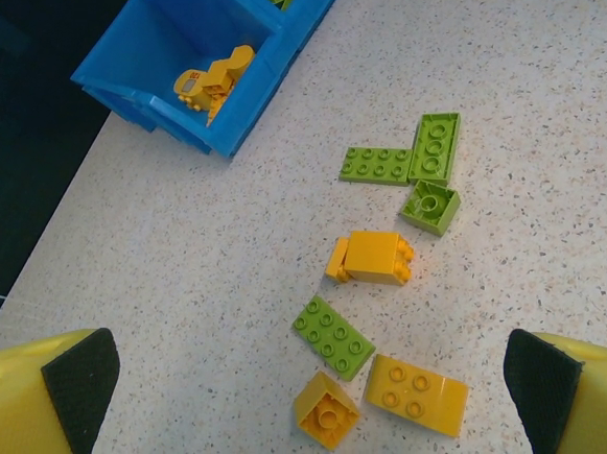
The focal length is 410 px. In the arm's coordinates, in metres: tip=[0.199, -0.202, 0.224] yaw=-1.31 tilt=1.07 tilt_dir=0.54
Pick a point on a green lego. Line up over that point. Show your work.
Green lego: pixel (345, 350)
Going straight down, the gripper lands at: (462, 409)
Error right in the image: about -0.076 m
Error up in the image: about 0.041 m
Image right, in the arm's axes = (cos(yaw), sin(yaw)) = (cos(-1.31), sin(-1.31)) = (0.258, -0.966)
Image up, in the arm's axes = (-sin(yaw), cos(yaw)) = (0.966, 0.258)
Move = error right * image right + error up * image up = -0.076 * (0.258, -0.966) + 0.041 * (0.966, 0.258) = (0.020, 0.084) m
Goal = tip + move = (0.199, -0.202) + (0.020, 0.084) = (0.219, -0.118) m
Length of the move = sqrt(0.020^2 + 0.084^2) = 0.086 m
Lined up before the move (within 0.02 m)? 0.086 >= 0.02, so no
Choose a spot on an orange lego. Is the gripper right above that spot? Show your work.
Orange lego: pixel (424, 397)
Going straight down, the gripper lands at: (462, 409)
Error right in the image: about -0.020 m
Error up in the image: about 0.006 m
Image right, in the arm's axes = (cos(yaw), sin(yaw)) = (cos(-1.31), sin(-1.31)) = (0.258, -0.966)
Image up, in the arm's axes = (-sin(yaw), cos(yaw)) = (0.966, 0.258)
Move = error right * image right + error up * image up = -0.020 * (0.258, -0.966) + 0.006 * (0.966, 0.258) = (0.001, 0.021) m
Goal = tip + move = (0.199, -0.202) + (0.001, 0.021) = (0.200, -0.181) m
Length of the move = sqrt(0.001^2 + 0.021^2) = 0.021 m
Lined up (within 0.02 m)? 0.021 >= 0.02, so no
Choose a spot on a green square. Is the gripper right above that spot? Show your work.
Green square: pixel (432, 206)
Going straight down, the gripper lands at: (462, 409)
Error right in the image: about 0.002 m
Error up in the image: about 0.141 m
Image right, in the arm's axes = (cos(yaw), sin(yaw)) = (cos(-1.31), sin(-1.31)) = (0.258, -0.966)
Image up, in the arm's axes = (-sin(yaw), cos(yaw)) = (0.966, 0.258)
Move = error right * image right + error up * image up = 0.002 * (0.258, -0.966) + 0.141 * (0.966, 0.258) = (0.137, 0.034) m
Goal = tip + move = (0.199, -0.202) + (0.137, 0.034) = (0.336, -0.168) m
Length of the move = sqrt(0.137^2 + 0.034^2) = 0.141 m
Lined up (within 0.02 m)? 0.141 >= 0.02, so no
